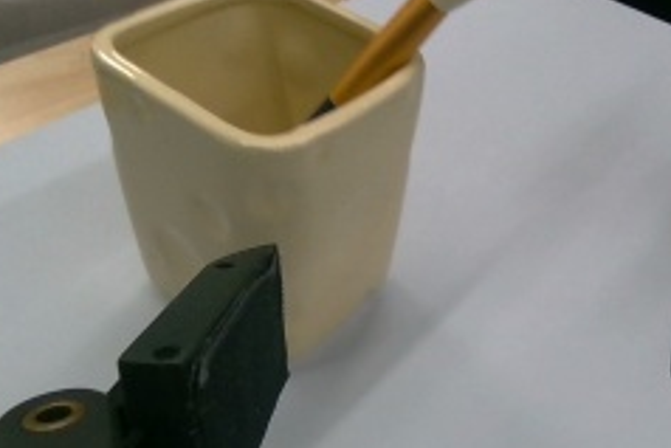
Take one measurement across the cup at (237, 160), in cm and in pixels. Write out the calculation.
True span ≈ 9.9 cm
Edges: (111, 138), (405, 191)
Span in the image = √((405 − 111)² + (191 − 138)²) = 299 px
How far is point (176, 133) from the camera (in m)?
0.17
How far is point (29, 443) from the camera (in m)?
0.06
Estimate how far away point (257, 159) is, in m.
0.16
